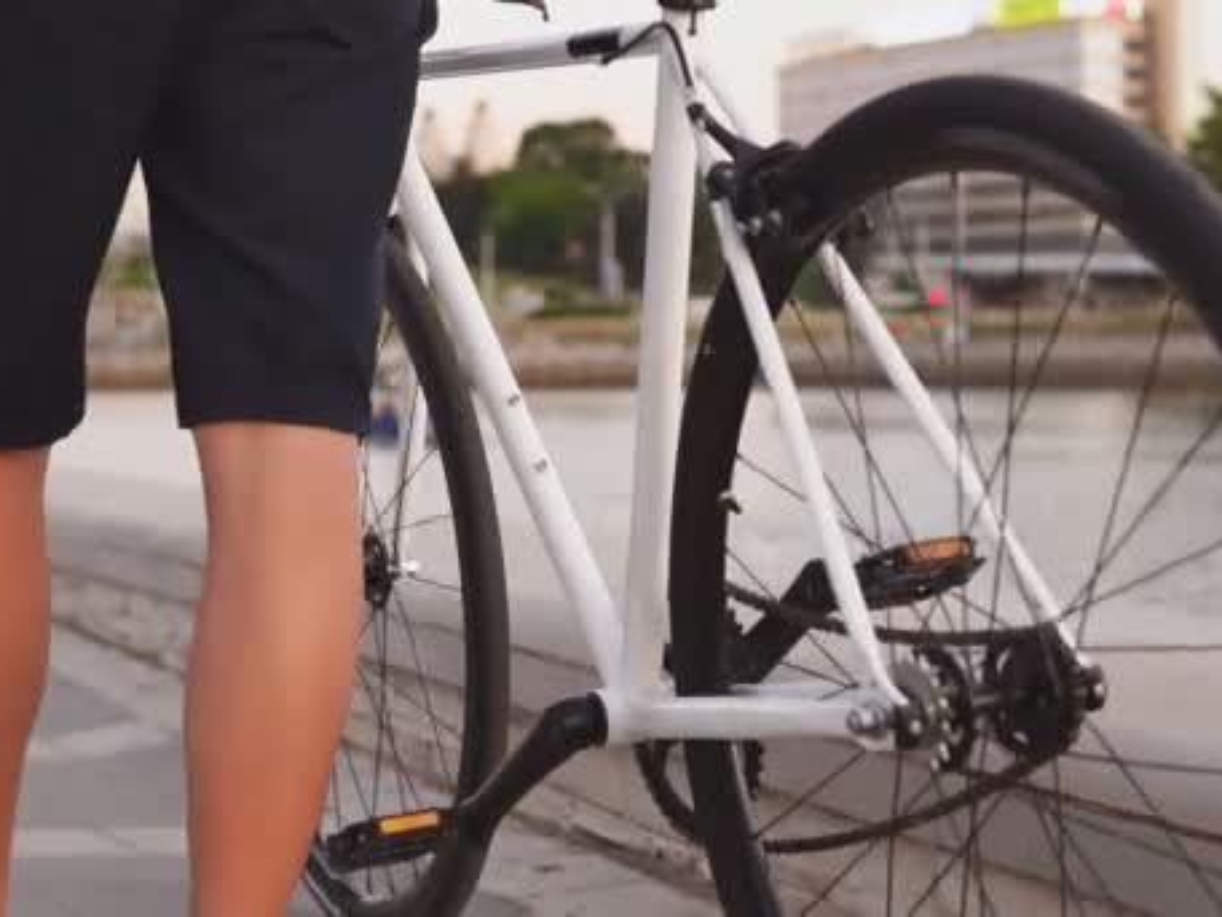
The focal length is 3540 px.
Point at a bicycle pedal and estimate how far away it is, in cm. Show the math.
Location: (893, 575)
Edge pixels: (783, 599), (982, 559)
Size in pixels = √((982 − 783)² + (599 − 559)²) = 203 px
Actual size ≈ 12.0 cm
Distance from the camera = focal length × actual size ÷ size in pixels = 3540 × 12.0 ÷ 203 = 209.3 cm
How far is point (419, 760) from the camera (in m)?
3.009
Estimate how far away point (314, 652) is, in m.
2.006
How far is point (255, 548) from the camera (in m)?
1.987
